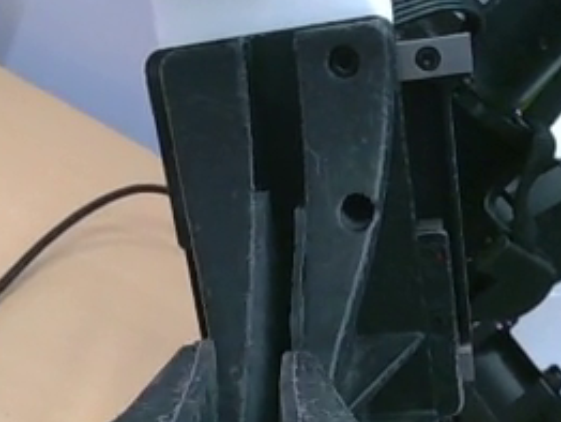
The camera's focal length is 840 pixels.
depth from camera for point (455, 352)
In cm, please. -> Roughly 20.5 centimeters
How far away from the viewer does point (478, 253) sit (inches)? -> Roughly 11.7 inches
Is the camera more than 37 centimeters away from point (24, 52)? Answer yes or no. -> Yes
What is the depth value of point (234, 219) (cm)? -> Roughly 18.1 centimeters
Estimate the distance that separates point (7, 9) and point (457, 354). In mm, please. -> Roughly 675 millimeters
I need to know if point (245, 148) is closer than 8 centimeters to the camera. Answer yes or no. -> No
